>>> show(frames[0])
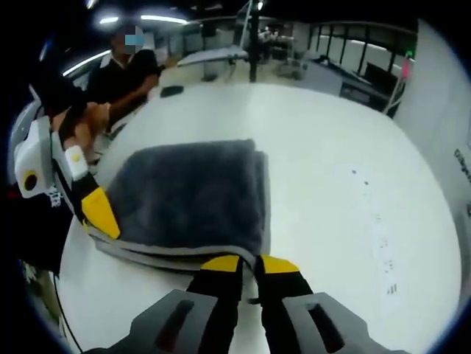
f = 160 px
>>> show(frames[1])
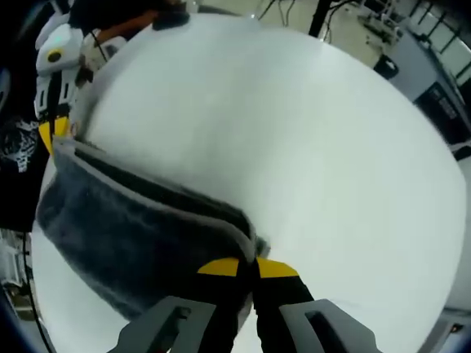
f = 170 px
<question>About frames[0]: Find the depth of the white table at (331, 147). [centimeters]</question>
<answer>29.3 centimeters</answer>
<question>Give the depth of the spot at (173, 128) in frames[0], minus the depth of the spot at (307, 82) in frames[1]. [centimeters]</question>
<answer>10.7 centimeters</answer>
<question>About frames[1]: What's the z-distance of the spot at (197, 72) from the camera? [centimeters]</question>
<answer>22.3 centimeters</answer>
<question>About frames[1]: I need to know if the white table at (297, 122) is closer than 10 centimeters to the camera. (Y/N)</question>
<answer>N</answer>
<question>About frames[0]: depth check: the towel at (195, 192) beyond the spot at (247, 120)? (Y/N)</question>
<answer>N</answer>
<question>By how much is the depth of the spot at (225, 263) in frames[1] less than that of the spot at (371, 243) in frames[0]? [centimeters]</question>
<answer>7.1 centimeters</answer>
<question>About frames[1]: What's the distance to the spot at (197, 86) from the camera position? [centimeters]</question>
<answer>21.5 centimeters</answer>
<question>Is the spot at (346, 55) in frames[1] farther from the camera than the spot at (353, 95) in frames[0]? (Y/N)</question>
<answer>N</answer>
